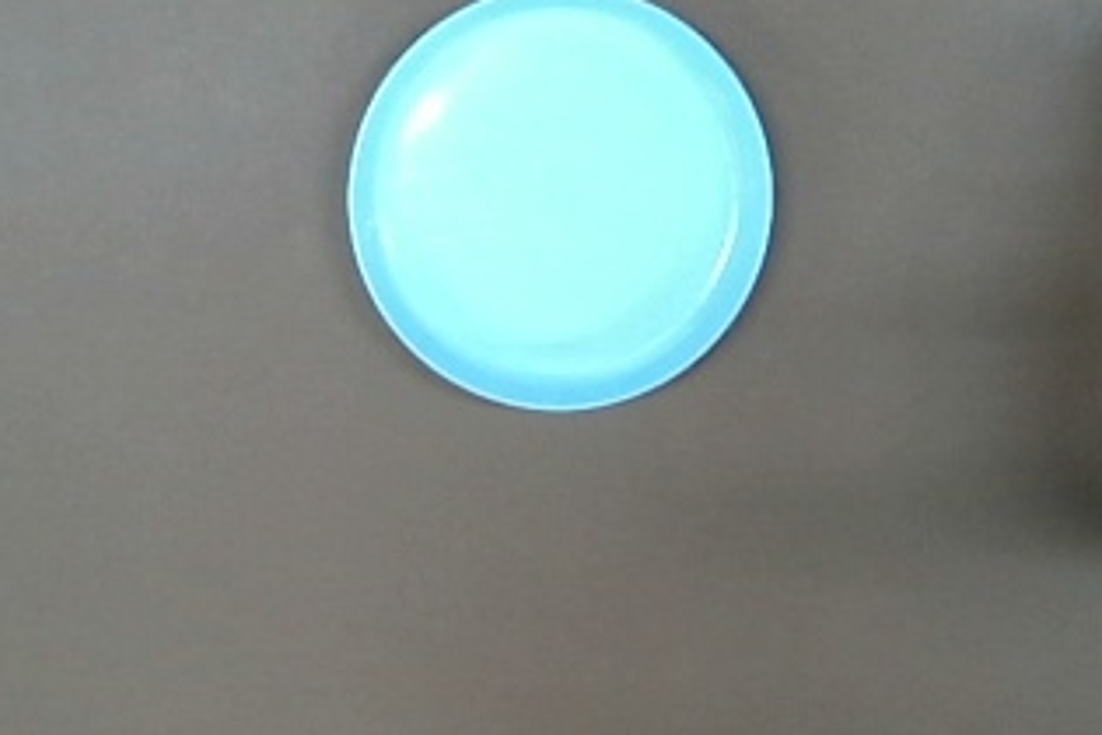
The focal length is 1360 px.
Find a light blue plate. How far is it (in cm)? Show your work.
Location: (561, 190)
Edge pixels: (351, 196), (771, 196)
Apparent span = 771 - 351 = 420 px
True span ~ 18.5 cm
Distance = focal length * true span / apparent span = 1360 * 18.5 / 420 = 59.9 cm
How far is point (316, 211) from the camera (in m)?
0.619
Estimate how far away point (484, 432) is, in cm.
63.2
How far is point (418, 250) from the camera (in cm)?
61.2
